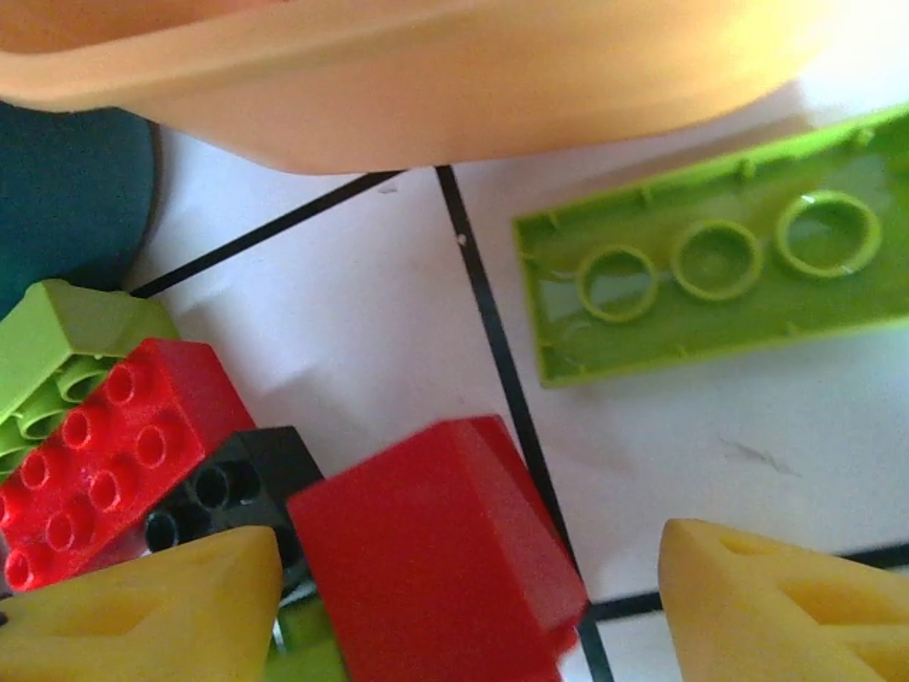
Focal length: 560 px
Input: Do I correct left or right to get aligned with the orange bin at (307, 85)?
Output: left
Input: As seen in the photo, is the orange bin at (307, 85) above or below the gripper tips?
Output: above
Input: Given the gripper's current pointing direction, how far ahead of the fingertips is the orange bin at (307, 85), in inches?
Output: 0.4
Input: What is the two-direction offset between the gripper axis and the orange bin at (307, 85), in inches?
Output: left 0.8; up 2.8
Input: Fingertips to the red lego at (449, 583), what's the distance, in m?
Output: 0.011
